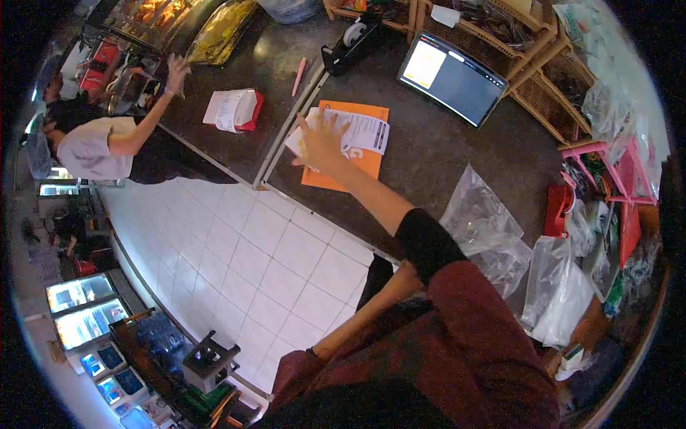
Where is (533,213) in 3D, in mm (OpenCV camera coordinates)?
(544, 4, 449)

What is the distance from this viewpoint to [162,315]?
1.789m

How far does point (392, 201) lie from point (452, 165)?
10.78 inches

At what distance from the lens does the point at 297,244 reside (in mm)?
1459

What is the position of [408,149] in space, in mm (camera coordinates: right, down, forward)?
(164, -155, 514)

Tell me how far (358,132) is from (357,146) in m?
0.034

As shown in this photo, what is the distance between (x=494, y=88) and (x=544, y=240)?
1.505 ft

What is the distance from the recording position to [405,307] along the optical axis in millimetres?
317

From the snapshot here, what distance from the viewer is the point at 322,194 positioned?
0.540 m

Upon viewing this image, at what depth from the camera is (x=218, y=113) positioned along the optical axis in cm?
51.6

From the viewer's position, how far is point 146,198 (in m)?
1.660

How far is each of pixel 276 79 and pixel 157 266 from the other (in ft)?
8.314

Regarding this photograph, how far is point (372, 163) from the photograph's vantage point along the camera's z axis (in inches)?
19.09

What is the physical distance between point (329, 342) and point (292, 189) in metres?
0.379

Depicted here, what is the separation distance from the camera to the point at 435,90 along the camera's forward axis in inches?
18.16

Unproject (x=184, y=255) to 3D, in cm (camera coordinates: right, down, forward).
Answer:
(-153.7, 42.4, 169.1)

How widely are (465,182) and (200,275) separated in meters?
2.099

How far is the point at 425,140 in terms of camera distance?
1.650 feet
